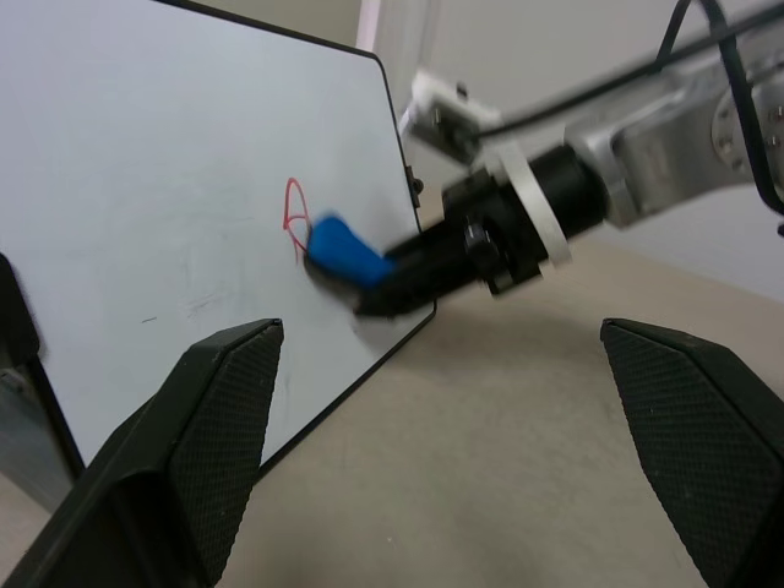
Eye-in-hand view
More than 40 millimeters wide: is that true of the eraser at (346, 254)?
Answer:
No
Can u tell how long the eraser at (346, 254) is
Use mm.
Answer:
45 millimeters
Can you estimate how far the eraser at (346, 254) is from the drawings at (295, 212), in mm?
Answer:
33 millimeters
